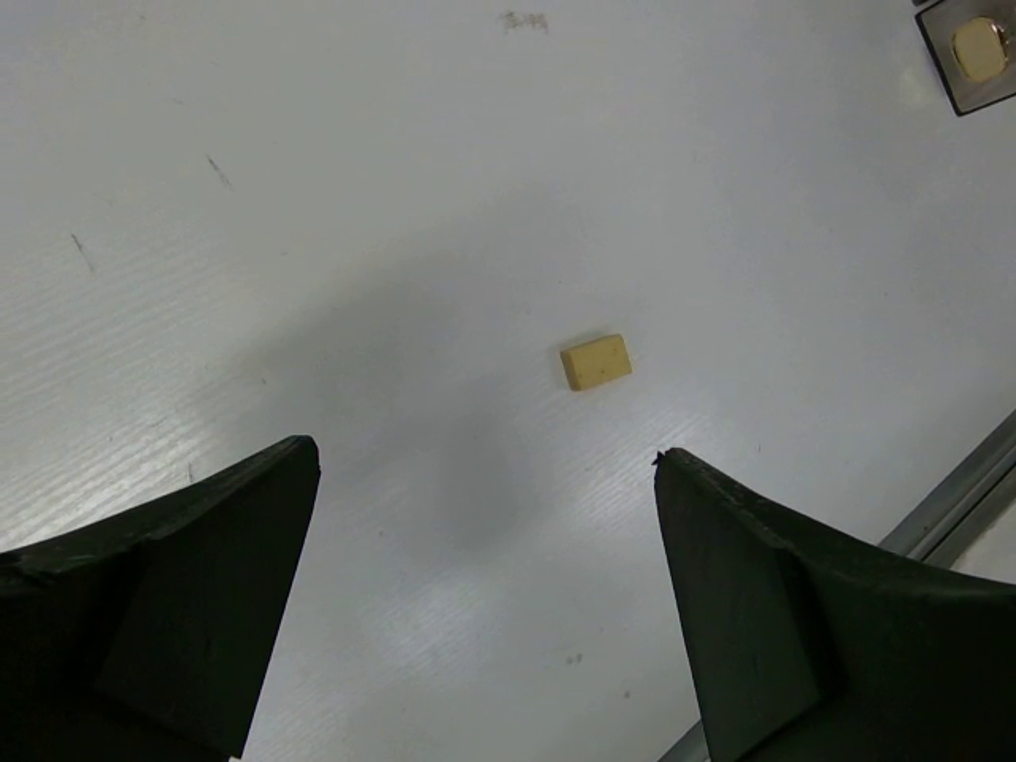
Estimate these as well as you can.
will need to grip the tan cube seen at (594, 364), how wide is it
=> 2.3 cm
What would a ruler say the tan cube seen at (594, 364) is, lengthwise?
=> 3.4 cm
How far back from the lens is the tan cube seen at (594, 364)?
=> 32.3 cm
